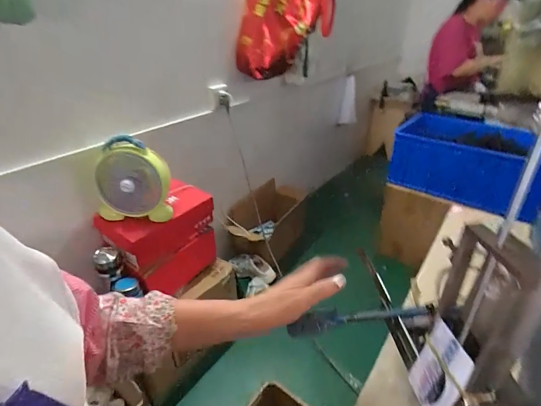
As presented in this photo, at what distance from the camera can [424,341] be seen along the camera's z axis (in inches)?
13.60

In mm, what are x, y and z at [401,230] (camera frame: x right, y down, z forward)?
(609, 127, 1537)

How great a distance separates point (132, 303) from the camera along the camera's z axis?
370mm

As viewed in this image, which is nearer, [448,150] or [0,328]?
[0,328]

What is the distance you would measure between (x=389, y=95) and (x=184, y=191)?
1674mm

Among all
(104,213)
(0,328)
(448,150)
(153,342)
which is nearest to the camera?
(0,328)

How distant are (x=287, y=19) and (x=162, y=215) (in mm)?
754

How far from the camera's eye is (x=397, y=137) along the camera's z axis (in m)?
1.354

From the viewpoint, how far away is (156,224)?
3.339 feet

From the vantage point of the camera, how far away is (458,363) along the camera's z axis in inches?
11.48

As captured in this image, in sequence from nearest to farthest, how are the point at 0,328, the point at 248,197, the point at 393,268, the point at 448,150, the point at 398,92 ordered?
the point at 0,328, the point at 448,150, the point at 393,268, the point at 248,197, the point at 398,92

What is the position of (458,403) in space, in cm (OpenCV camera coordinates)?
(16.7, 17.7, 29.2)

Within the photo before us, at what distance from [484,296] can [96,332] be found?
36.8 cm

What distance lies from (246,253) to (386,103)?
4.836 ft

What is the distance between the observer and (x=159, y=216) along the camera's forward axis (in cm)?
101.3

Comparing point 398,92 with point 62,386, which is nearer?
point 62,386

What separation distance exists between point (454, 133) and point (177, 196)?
1.181 m

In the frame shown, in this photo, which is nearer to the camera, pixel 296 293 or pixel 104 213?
pixel 296 293

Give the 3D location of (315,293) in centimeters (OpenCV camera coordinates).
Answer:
(5.1, 10.2, 37.4)

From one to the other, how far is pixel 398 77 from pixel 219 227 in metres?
1.525

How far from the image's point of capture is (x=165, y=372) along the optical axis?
1.042m

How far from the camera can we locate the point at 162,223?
3.356 ft

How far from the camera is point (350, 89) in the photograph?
1.938 meters
